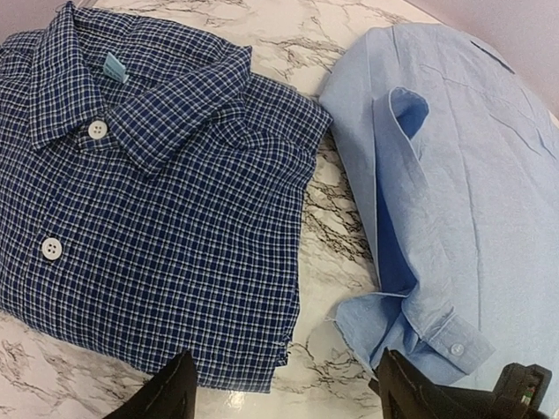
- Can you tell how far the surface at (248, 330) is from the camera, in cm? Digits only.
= 17.0
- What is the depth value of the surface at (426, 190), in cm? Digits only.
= 19.0
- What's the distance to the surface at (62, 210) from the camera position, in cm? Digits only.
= 14.3
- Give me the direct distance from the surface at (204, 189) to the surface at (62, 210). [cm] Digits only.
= 8.9
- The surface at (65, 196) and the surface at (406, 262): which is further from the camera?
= surface at (406, 262)
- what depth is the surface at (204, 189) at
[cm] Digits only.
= 17.2
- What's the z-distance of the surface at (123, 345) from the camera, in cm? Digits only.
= 14.4
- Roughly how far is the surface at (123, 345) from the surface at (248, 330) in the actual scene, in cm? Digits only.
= 7.6
